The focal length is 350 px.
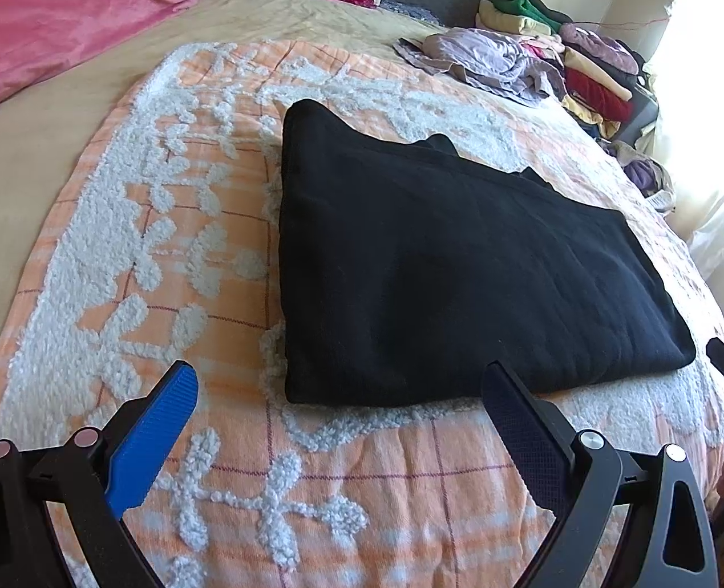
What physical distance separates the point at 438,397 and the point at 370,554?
7.9cm

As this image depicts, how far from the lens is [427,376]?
0.152 metres

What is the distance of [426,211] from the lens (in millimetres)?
227

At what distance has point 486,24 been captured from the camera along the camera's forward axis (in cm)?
141.5

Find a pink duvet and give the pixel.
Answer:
(7,37)

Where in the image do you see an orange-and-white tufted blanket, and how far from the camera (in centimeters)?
(178, 226), 19.1 centimeters

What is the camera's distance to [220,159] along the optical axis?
9.24 inches

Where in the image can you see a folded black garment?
(441, 271)

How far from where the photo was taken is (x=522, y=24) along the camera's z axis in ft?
3.945

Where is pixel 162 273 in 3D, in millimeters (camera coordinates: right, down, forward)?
(-109, -10, 170)

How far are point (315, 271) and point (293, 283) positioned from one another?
12 mm

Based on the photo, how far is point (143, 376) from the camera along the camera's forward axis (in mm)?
134

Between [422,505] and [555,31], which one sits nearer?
[422,505]

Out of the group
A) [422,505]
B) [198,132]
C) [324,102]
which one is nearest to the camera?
[422,505]

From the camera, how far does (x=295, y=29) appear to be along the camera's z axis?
60.0 cm

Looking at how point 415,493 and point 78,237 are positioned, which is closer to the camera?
point 415,493

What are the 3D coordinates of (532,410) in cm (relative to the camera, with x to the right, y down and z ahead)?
(4.5, 3.1, 8.2)

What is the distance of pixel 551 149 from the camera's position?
0.519 meters

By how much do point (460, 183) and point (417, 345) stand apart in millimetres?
174

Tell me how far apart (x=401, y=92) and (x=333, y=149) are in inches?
11.64
